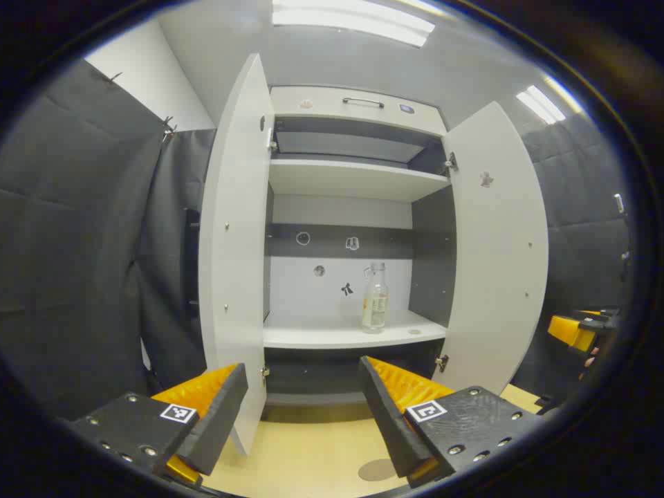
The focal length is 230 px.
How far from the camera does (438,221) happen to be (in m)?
0.603

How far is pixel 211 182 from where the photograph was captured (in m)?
0.192

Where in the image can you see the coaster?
[378,470]

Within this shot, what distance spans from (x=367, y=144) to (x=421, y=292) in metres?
0.565

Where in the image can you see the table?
[309,449]

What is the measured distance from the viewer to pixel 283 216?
70.7 cm

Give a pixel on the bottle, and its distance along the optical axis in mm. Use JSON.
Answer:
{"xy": [375, 297], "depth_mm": 521}

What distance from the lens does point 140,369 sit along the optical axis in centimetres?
56.2

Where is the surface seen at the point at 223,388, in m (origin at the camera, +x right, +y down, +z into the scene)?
(-0.061, 0.096, 0.095)

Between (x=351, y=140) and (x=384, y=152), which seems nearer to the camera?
(x=351, y=140)

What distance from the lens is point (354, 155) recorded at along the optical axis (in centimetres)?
72.7

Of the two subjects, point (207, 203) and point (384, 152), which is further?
point (384, 152)

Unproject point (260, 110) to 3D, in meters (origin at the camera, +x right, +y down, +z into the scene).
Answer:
(-0.117, -0.286, 0.309)

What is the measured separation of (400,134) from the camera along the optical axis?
54.7 cm

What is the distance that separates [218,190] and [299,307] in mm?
583

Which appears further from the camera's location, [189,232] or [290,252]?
[189,232]

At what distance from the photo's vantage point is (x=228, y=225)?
0.755 ft

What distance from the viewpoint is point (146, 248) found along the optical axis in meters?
0.751

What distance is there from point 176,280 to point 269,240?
54.5 cm

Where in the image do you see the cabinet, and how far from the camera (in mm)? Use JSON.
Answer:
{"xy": [353, 104], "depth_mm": 479}

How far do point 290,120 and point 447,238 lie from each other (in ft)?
1.801
